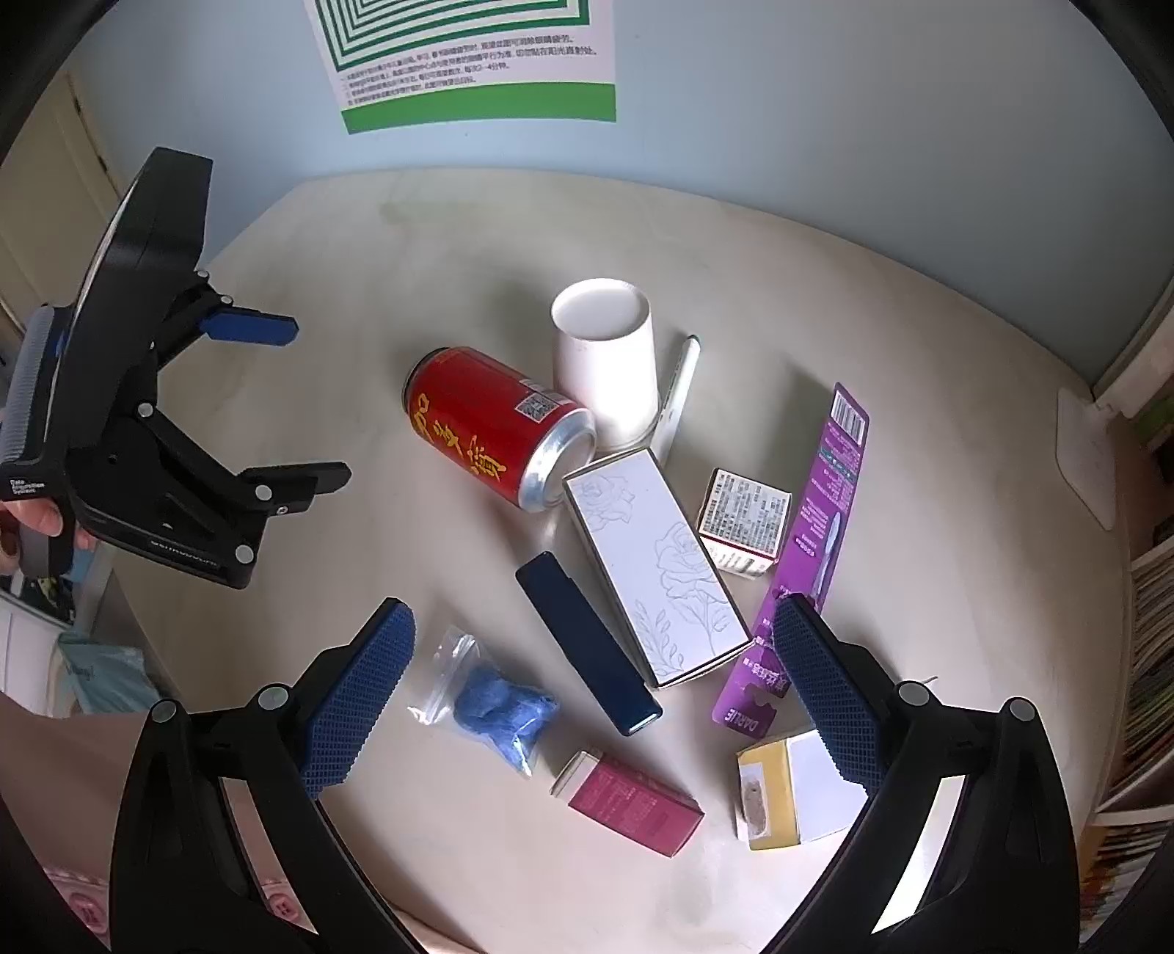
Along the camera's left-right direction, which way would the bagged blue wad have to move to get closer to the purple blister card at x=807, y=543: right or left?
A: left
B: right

B

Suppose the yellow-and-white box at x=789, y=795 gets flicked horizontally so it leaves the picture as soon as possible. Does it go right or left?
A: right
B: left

A

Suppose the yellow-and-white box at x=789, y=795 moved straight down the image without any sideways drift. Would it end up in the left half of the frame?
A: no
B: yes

A

